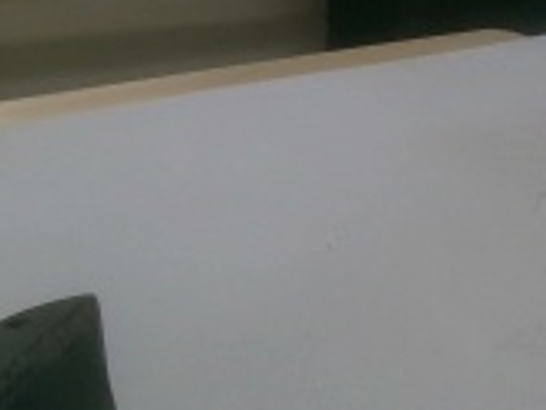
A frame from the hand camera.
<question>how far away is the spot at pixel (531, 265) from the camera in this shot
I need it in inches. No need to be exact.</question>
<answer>Around 11 in.</answer>
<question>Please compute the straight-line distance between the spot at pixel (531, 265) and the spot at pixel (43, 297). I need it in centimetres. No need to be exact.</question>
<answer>Around 19 cm, point to point.</answer>
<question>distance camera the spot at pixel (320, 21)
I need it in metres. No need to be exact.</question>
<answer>That's 1.96 m.</answer>
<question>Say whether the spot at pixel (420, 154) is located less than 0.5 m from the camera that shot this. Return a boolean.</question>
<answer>true</answer>
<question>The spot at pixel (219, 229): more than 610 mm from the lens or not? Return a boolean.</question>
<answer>false</answer>
